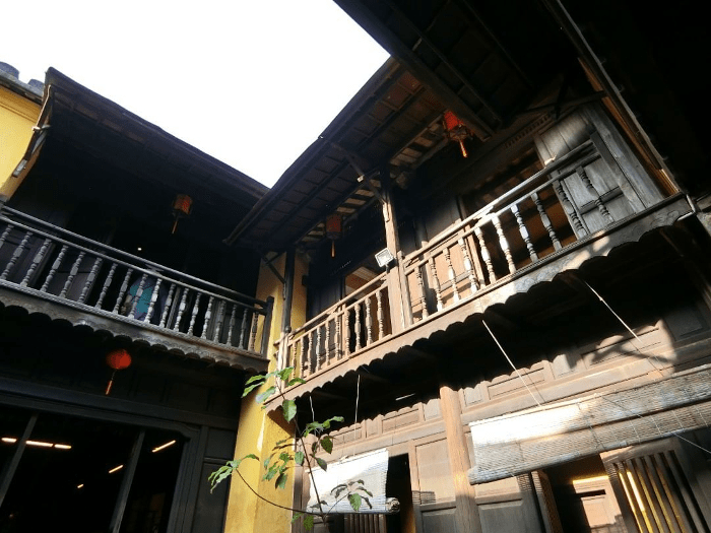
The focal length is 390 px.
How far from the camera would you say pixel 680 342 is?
3586 mm

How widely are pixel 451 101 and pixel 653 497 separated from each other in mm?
4464

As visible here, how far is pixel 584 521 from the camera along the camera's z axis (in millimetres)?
4316

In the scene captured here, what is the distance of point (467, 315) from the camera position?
4.41 meters

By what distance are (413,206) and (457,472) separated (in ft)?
14.5

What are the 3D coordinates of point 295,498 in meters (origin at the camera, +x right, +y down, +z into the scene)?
(-1.01, 3.88, 6.58)

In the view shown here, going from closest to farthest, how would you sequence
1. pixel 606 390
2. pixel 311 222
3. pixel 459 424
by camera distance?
pixel 606 390 → pixel 459 424 → pixel 311 222

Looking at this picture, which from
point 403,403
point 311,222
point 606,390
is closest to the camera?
point 606,390

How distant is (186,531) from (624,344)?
6804 millimetres

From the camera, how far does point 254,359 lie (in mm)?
7594

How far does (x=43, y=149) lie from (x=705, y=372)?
410 inches

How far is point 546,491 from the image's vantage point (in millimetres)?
4078

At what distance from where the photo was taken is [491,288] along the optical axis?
4.29m

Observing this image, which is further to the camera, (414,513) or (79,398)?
(79,398)

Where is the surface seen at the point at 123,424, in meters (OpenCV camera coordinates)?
(-3.86, 2.63, 6.55)

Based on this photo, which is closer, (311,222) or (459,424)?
(459,424)

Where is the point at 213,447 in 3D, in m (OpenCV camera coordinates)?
(-2.61, 3.33, 7.27)

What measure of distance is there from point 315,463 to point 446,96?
5.82 m

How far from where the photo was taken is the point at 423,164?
24.0 feet

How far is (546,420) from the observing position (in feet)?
11.1

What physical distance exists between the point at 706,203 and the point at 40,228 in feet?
30.2

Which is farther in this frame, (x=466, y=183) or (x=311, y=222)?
(x=311, y=222)

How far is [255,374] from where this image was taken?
7.70 metres
